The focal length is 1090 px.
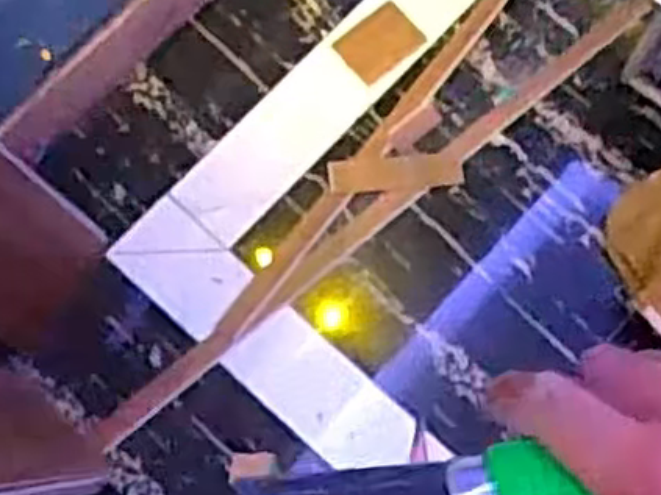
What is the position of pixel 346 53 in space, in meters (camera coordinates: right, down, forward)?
(0.021, -0.262, 1.472)

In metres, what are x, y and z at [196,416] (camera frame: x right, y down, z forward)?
(-0.170, 0.213, 1.381)

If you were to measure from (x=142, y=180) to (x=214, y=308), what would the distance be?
19.1 cm

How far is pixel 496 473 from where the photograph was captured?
0.338m

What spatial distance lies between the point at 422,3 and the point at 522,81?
173 mm

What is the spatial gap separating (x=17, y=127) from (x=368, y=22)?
48.8 cm

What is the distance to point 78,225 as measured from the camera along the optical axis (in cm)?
136.1

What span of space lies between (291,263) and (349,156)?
0.529 ft

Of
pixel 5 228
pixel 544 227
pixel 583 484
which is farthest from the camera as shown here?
pixel 544 227

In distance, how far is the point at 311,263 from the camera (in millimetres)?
1432

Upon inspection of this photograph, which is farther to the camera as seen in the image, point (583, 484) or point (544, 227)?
point (544, 227)

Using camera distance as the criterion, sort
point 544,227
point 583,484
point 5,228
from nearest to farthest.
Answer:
point 583,484, point 5,228, point 544,227

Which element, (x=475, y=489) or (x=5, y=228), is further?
(x=5, y=228)

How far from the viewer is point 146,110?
1428 mm

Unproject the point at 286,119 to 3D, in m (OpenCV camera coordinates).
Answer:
(-0.058, -0.170, 1.451)

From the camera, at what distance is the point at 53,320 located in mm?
1347

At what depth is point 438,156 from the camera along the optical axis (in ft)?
4.754

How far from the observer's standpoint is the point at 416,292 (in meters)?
1.423

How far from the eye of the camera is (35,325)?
133.0 cm

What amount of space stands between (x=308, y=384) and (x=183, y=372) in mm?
160

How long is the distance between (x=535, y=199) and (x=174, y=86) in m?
0.500

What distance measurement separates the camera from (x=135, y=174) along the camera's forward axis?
141.8 cm
